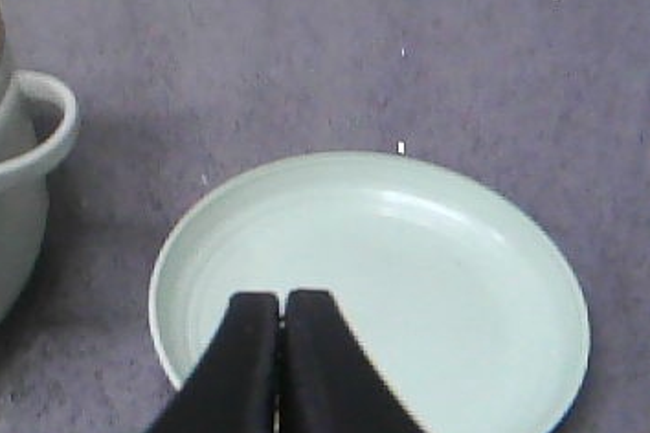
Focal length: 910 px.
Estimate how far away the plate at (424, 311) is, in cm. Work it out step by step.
True size ≈ 19.5 cm
Opposite edges: (172, 235), (586, 360)
Size in pixels = √((586 - 172)² + (360 - 235)²) = 432 px
Distance from the camera = focal length · true size / size in pixels = 910 · 19.5 / 432 = 41.1 cm
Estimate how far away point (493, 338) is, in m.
0.418
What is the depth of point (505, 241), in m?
0.453
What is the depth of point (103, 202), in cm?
49.9
